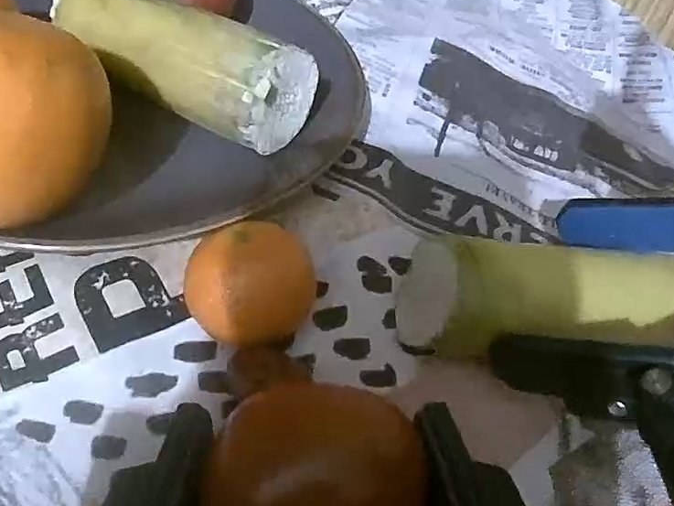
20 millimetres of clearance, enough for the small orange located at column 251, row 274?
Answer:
No.
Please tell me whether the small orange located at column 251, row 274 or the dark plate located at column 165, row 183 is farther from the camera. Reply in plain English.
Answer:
Checking the small orange located at column 251, row 274 against the dark plate located at column 165, row 183, the farther from the camera turns out to be the dark plate.
